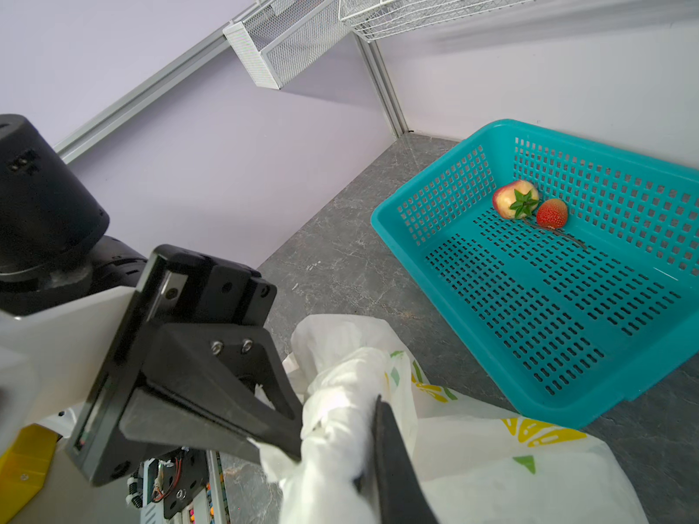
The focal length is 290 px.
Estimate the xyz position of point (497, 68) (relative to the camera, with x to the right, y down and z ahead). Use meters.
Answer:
(0.260, -0.317, 0.488)

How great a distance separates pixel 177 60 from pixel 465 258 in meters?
0.608

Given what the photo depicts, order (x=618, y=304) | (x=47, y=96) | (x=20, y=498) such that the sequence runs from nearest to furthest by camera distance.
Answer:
(x=618, y=304)
(x=47, y=96)
(x=20, y=498)

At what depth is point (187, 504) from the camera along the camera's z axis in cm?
44.7

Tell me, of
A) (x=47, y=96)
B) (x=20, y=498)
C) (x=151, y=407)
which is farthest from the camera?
(x=20, y=498)

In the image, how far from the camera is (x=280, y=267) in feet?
2.301

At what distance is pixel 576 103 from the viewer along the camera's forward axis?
1.382ft

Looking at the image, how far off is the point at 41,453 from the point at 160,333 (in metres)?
0.852

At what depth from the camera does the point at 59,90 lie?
508 mm

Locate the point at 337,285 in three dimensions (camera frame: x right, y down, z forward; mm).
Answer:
(-20, 41, 569)

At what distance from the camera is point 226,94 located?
24.22 inches

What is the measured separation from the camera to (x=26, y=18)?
466 mm

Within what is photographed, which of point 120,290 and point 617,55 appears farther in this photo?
point 617,55

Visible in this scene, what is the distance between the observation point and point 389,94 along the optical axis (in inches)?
30.24

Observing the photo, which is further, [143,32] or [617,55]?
[143,32]

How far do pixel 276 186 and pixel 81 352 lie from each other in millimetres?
626

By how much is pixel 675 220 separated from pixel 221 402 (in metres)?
0.420

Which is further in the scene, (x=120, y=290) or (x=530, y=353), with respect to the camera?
(x=530, y=353)

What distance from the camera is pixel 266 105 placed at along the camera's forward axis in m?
0.656

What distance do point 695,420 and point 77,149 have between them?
0.870 meters

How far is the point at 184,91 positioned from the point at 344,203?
0.386 meters

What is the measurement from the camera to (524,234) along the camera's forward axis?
1.389ft

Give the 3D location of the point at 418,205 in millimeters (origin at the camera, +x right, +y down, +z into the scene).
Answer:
(114, -86, 471)
